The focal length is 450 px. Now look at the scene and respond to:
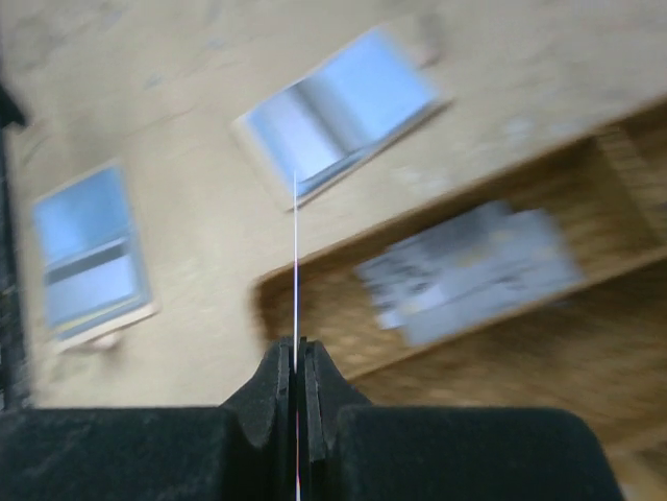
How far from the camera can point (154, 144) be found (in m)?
0.425

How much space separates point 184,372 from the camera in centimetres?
36.2

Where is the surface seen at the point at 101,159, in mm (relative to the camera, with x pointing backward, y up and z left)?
(-433, 90, 230)

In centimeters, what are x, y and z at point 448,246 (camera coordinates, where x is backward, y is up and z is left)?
(-34.0, 0.3, -8.4)

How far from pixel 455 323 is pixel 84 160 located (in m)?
0.381

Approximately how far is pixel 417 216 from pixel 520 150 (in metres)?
0.113

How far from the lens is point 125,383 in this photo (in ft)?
1.209

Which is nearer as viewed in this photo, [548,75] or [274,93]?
[548,75]

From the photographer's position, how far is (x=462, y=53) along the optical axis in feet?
1.278

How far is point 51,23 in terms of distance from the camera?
499 millimetres

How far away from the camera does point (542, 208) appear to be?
0.341 m

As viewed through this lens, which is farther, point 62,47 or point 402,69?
point 62,47

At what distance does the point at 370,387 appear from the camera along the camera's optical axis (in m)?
0.329

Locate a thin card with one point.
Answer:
(295, 261)

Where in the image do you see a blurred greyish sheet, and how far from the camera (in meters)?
(470, 271), 0.333 meters

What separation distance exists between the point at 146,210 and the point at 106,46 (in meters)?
0.206

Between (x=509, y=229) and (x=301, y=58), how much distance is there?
0.786 ft

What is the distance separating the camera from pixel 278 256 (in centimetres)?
37.2

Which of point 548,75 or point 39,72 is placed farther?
point 39,72
